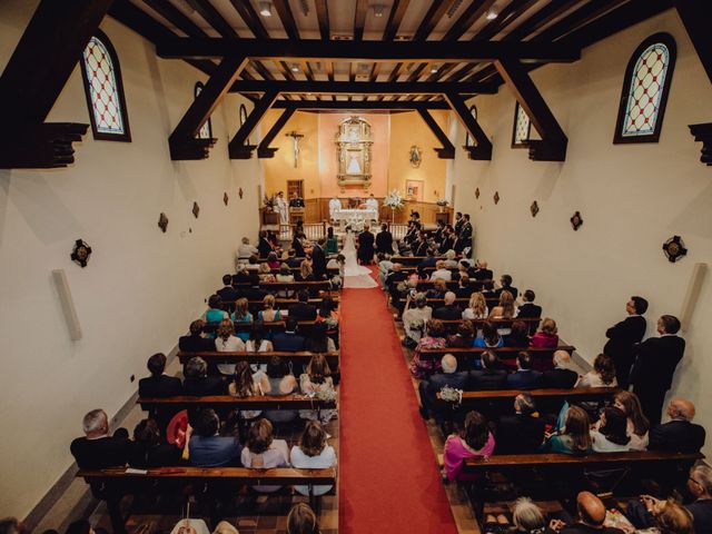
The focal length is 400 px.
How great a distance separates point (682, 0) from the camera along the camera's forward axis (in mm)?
3088

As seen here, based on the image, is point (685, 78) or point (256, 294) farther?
point (256, 294)

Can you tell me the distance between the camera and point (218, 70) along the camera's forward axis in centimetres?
611

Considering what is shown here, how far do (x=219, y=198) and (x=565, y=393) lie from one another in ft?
26.0

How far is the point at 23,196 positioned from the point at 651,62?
6.86m

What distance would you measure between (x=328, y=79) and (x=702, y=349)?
29.7ft

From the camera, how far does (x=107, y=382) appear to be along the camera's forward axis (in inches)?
183

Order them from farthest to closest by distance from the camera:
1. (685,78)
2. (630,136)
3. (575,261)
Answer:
(575,261) > (630,136) > (685,78)

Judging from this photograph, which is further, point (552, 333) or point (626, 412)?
point (552, 333)

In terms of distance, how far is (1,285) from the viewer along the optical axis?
10.6 feet

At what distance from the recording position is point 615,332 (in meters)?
4.78

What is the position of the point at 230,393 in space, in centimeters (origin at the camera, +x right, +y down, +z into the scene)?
(-129, 130, 409)

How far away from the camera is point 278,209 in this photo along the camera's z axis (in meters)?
14.5

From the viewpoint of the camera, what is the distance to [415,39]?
6.22 m

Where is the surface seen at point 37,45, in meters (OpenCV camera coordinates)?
(-2.30, -1.60, 2.86)

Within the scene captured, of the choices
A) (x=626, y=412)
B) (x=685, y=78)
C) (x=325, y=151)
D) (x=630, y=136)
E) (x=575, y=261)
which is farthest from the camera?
(x=325, y=151)

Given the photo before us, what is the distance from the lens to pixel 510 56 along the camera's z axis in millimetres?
6070

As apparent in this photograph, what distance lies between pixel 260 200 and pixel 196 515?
11.2 m

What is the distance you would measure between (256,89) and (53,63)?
6.91 meters

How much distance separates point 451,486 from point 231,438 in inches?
85.2

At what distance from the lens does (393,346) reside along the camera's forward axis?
6.80m

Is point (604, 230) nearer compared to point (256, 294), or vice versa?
point (604, 230)

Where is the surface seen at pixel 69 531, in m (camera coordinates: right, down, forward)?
(-1.58, 1.46, 2.20)
